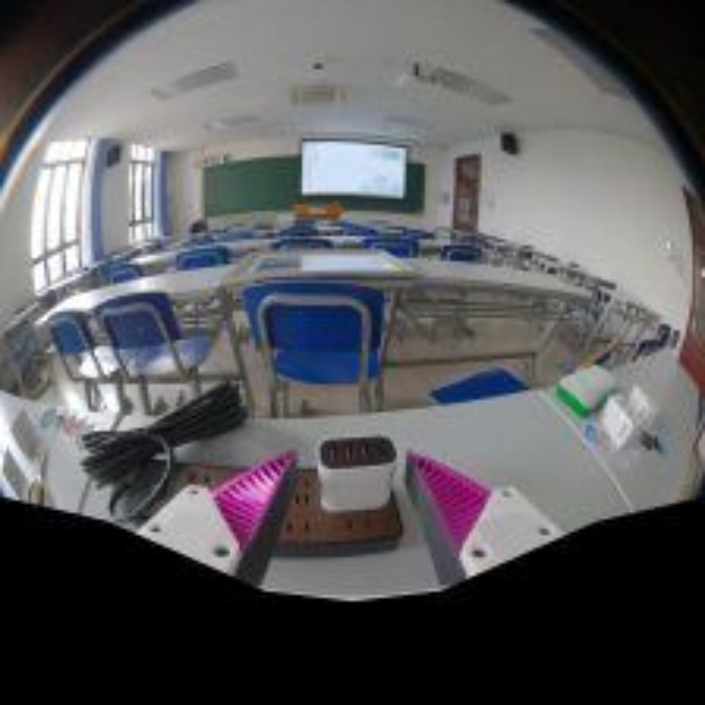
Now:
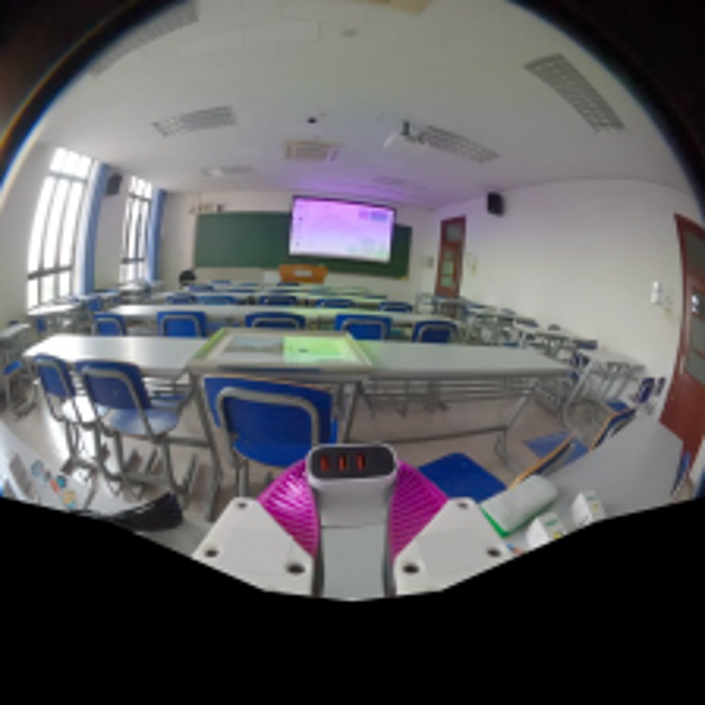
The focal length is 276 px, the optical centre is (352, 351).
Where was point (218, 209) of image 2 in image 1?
[225, 159]
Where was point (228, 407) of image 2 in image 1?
[270, 318]
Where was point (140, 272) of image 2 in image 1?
[149, 231]
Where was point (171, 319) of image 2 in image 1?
[191, 259]
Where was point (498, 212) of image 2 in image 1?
[513, 152]
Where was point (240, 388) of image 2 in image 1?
[285, 294]
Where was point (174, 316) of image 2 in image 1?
[194, 255]
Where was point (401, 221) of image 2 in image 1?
[414, 159]
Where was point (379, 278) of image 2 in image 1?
[395, 213]
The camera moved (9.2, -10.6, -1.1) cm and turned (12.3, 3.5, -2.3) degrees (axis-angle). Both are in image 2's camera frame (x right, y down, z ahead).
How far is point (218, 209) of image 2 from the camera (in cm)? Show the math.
Same point in image 1: (225, 159)
Lens distortion: too large to triangulate
Depth ≈ 548.0 cm
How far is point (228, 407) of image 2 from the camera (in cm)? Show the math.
Same point in image 1: (270, 318)
Lens distortion: too large to triangulate
Depth ≈ 73.5 cm
